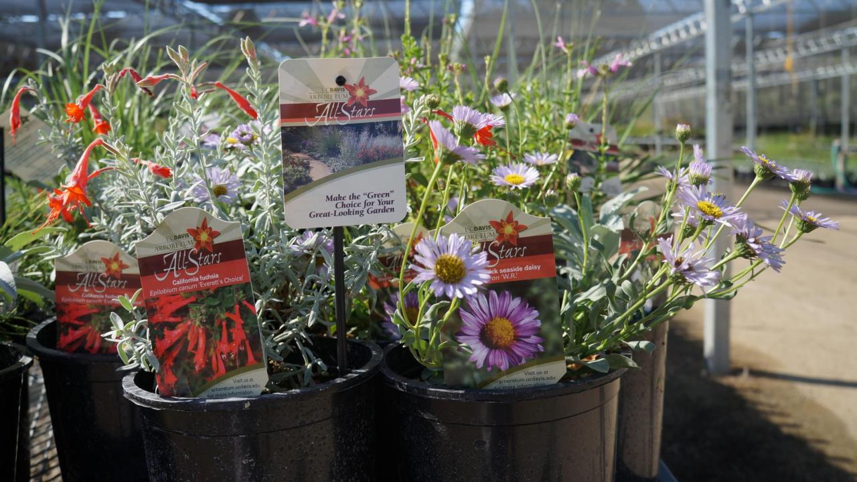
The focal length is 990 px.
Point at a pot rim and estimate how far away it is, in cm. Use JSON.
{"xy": [253, 402], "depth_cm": 68.0}
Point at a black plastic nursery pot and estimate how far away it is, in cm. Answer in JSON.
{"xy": [495, 429], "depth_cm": 70.3}
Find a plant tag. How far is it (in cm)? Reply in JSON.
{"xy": [201, 307], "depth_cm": 71.4}
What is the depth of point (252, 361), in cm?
71.2
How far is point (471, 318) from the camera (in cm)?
71.4
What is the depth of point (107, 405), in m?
0.832
